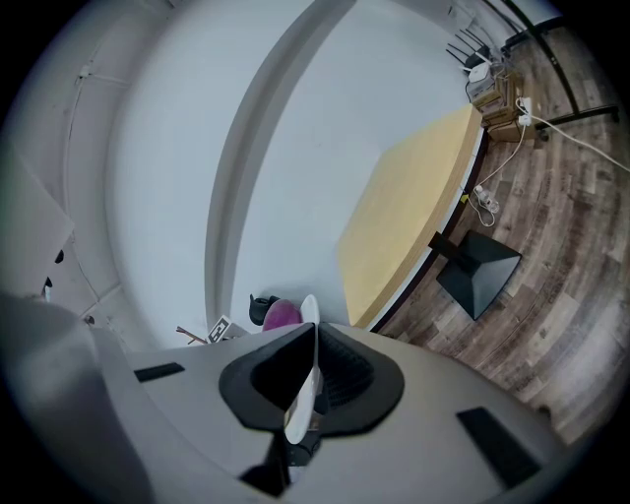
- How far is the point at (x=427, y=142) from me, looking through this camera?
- 32.0 cm
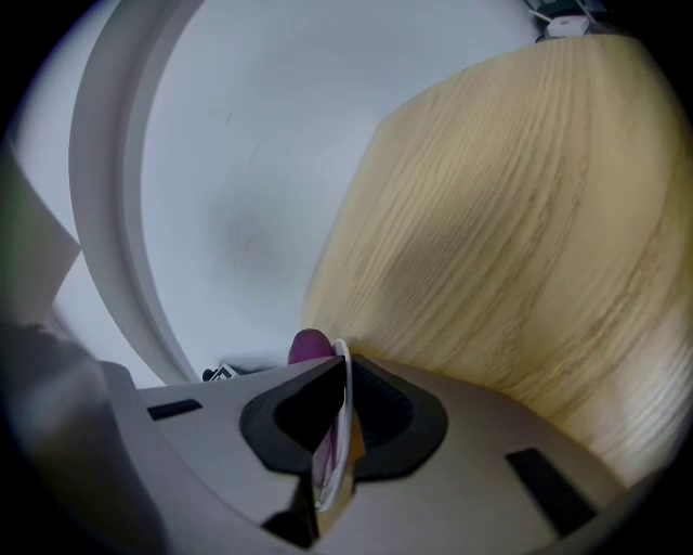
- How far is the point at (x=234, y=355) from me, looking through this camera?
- 69.3 cm
